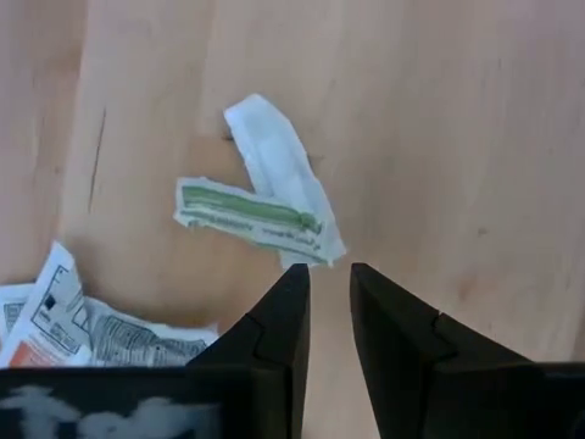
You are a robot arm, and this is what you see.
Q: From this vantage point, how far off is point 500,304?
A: 0.122 meters.
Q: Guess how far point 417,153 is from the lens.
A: 0.123 meters.
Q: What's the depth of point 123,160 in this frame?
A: 0.139 meters.
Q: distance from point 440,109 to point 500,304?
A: 0.063 meters.
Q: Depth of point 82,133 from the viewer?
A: 0.140 meters.
